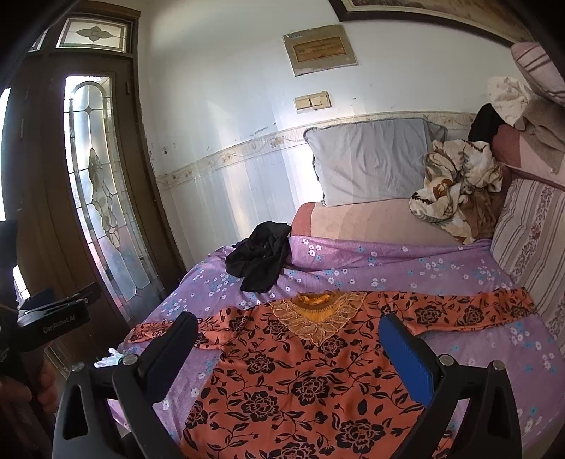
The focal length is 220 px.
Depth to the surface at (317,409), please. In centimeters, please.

Approx. 30.8 centimetres

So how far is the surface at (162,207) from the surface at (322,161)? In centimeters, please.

Approx. 100.9 centimetres

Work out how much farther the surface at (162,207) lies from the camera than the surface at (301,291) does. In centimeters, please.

Approx. 49.8 centimetres

